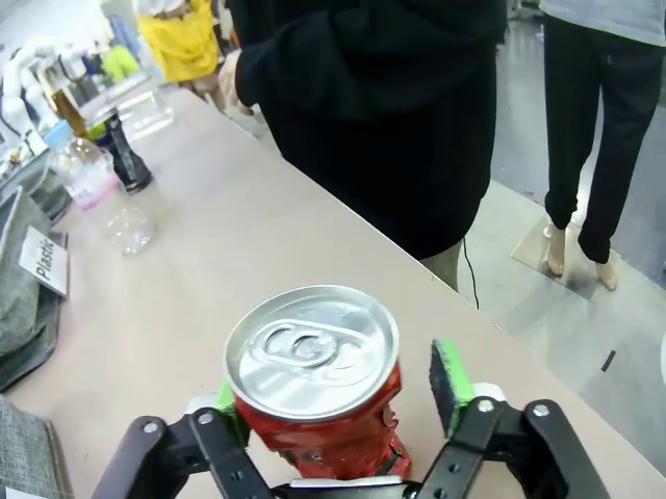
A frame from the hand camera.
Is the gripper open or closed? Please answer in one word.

Open

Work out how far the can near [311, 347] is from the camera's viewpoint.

From the lens, the can near [311, 347] is about 4.8 inches away.

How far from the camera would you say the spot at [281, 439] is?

The photo places the spot at [281, 439] at a depth of 4.5 inches.

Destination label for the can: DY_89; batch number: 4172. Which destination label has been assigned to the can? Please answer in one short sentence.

The destination label assigned to the can is DY_89.

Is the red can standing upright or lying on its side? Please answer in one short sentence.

The red can is standing upright.

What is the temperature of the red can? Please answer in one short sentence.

The temperature of the can cannot be determined from the photo.

